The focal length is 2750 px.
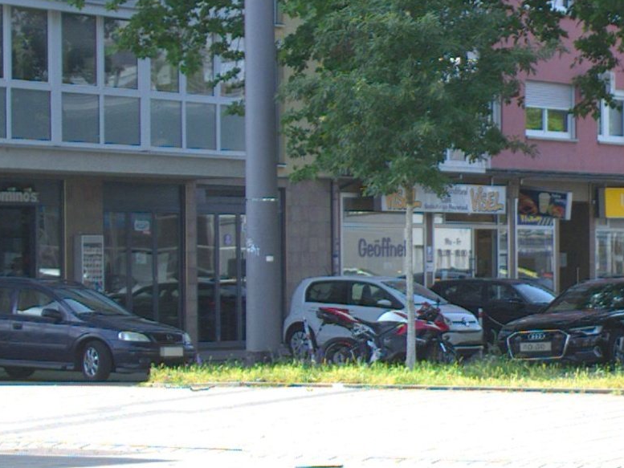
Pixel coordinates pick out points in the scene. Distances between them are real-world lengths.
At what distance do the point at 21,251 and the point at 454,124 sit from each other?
57.9 feet

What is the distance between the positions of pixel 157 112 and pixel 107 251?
2.68 m

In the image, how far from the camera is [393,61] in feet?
109

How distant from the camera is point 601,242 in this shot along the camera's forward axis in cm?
6482

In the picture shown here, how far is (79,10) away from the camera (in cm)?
4647

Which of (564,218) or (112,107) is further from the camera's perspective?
(564,218)

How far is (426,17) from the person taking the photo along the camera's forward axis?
109 feet

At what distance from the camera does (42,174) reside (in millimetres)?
46452

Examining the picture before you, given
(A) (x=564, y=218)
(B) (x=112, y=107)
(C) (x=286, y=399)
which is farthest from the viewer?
(A) (x=564, y=218)

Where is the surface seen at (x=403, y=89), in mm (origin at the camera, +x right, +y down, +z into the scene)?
(1093, -1716, 32907)

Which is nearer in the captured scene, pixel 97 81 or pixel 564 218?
pixel 97 81

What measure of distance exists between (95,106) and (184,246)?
559 cm

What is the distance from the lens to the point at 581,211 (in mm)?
60956

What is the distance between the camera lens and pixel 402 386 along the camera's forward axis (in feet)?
100

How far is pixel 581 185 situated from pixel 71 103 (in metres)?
20.1

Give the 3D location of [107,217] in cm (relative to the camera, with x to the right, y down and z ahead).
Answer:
(-366, -30, 4929)

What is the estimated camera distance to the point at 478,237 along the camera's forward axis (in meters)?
64.8

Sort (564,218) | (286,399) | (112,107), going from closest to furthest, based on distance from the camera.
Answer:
(286,399)
(112,107)
(564,218)

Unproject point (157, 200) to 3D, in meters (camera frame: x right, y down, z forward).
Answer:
(-2.83, -0.62, 50.56)

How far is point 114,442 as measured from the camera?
2499cm

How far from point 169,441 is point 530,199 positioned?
123 feet

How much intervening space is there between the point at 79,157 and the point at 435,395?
18296 mm

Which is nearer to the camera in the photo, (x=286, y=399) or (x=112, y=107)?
(x=286, y=399)
